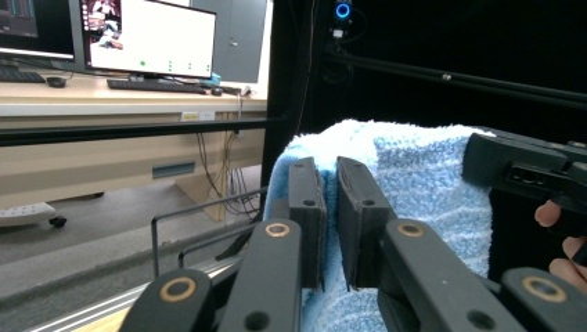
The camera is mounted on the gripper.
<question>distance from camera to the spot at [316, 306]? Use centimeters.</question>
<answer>Relative to the camera, the spot at [316, 306] sits at a depth of 8.5 cm.</answer>
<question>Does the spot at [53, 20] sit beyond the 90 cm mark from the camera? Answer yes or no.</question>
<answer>yes</answer>
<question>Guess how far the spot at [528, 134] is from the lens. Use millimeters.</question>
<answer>In this image, the depth of the spot at [528, 134] is roughly 926 mm.</answer>
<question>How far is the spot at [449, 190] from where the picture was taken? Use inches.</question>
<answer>The spot at [449, 190] appears at a camera distance of 5.6 in.</answer>
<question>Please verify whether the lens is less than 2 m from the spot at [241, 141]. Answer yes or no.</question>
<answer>yes</answer>
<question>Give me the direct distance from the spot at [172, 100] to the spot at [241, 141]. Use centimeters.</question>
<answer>In the real scene, the spot at [172, 100] and the spot at [241, 141] are separated by 44.9 cm, point to point.</answer>
